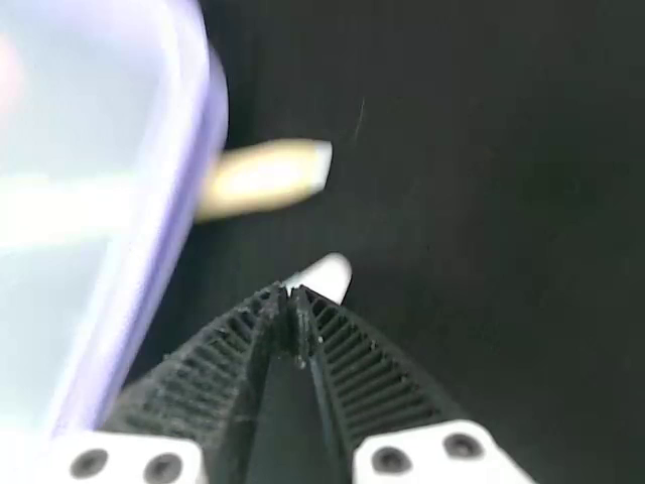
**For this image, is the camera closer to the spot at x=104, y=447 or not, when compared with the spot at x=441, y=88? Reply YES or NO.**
YES.

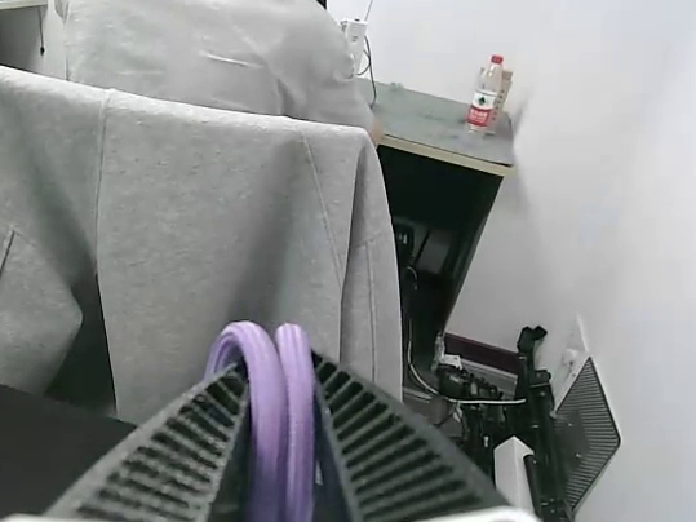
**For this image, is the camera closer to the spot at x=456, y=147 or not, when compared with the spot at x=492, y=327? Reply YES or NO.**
YES.

